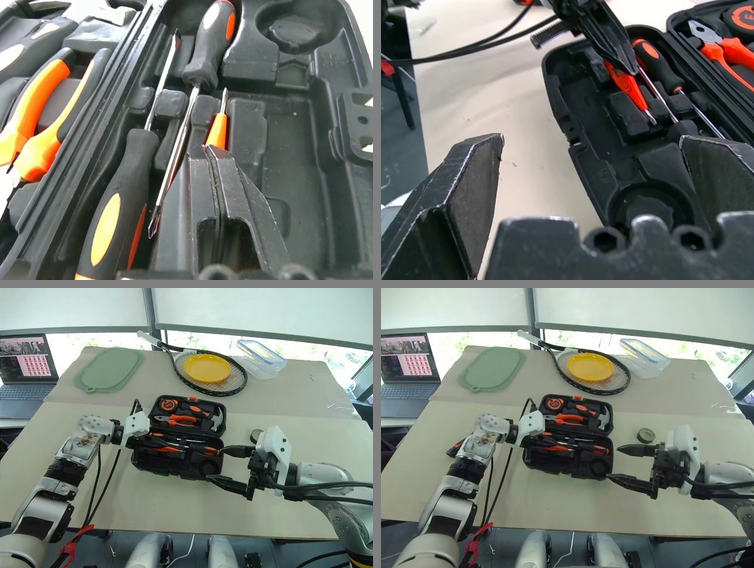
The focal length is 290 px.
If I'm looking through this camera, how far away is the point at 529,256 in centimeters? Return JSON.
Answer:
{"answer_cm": 4.8}
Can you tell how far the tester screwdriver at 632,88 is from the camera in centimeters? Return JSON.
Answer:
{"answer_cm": 26.7}
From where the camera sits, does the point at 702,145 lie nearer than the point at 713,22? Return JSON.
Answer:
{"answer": true}
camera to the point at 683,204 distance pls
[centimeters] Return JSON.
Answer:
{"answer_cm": 20.1}
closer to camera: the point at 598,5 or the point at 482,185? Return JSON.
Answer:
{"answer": "point at 482,185"}
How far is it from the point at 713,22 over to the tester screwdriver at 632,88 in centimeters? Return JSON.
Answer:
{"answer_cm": 14.6}
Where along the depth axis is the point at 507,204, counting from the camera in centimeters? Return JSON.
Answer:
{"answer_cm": 24.1}
